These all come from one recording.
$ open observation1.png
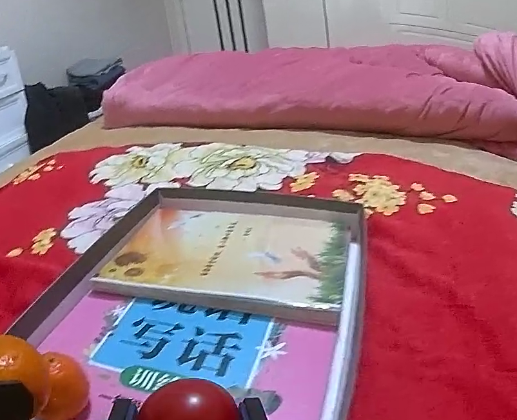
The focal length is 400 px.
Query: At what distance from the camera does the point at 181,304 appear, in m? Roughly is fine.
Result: 0.29 metres
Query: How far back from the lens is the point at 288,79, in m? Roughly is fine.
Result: 0.78 metres
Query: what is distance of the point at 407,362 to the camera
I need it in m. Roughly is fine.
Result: 0.23 metres
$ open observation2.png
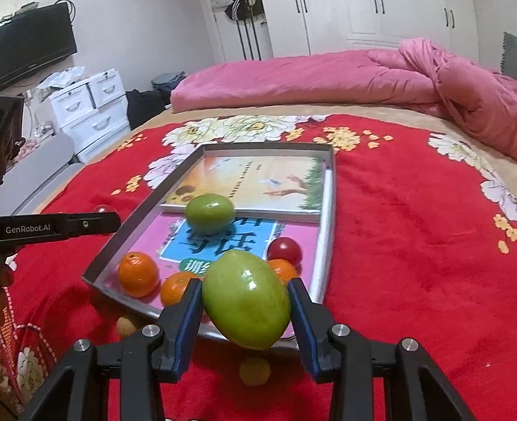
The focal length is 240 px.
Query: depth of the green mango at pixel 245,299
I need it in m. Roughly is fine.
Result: 0.09 metres
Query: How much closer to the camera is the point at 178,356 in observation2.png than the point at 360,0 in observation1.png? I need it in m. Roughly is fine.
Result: 2.22 metres
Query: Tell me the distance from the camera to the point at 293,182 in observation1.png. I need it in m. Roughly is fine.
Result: 0.48 metres
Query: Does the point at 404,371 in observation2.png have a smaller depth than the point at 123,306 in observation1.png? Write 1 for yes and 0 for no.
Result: 1
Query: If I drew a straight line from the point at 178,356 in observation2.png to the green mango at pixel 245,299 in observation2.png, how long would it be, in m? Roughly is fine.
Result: 0.04 metres
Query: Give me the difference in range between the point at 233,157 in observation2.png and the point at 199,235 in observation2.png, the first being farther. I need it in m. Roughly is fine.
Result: 0.13 metres
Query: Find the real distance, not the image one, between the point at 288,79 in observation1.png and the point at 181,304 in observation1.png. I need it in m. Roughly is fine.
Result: 0.60 metres
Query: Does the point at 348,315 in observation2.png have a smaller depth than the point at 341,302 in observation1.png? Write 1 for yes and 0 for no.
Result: 1
